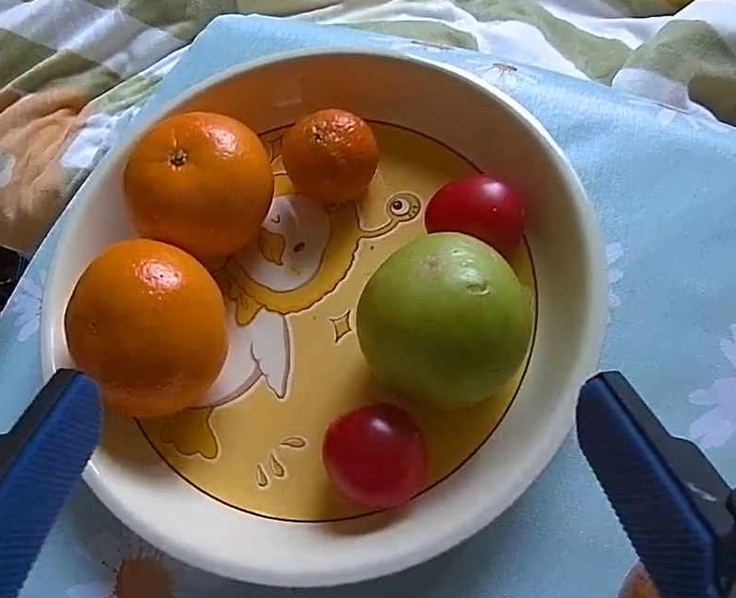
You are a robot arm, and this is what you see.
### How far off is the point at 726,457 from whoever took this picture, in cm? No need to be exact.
Somewhere near 17 cm.

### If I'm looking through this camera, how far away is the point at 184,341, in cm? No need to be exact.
Close to 17 cm.

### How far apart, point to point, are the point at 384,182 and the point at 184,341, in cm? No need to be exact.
Roughly 10 cm.

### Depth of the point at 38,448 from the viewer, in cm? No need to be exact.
Somewhere near 9 cm.

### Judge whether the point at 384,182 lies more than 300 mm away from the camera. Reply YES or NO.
NO

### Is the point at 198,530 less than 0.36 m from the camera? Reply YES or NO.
YES

